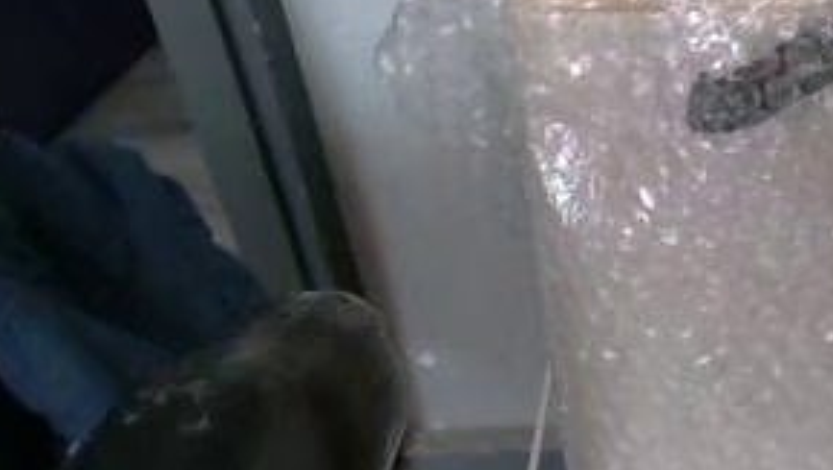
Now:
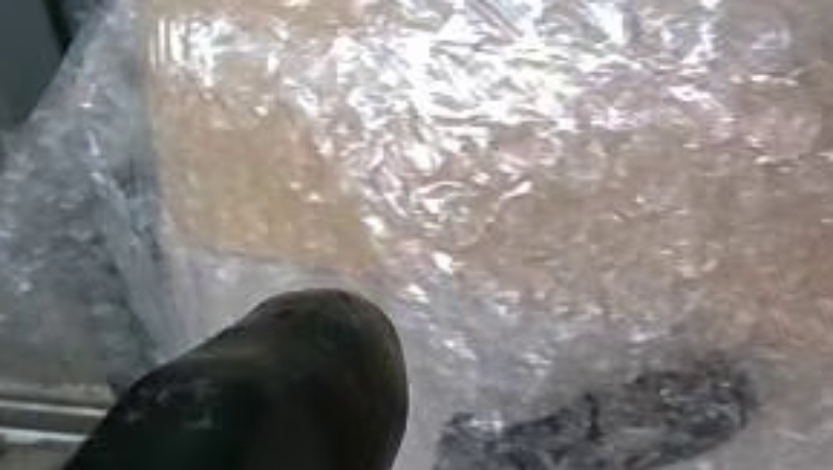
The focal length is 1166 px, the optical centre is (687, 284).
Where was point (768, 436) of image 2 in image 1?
out of view
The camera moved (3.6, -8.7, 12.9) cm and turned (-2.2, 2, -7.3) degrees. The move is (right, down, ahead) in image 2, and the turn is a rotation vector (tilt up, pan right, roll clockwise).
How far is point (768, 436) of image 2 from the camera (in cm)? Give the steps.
Same point in image 1: out of view, so can't triangulate
Depth ≈ 17.1 cm
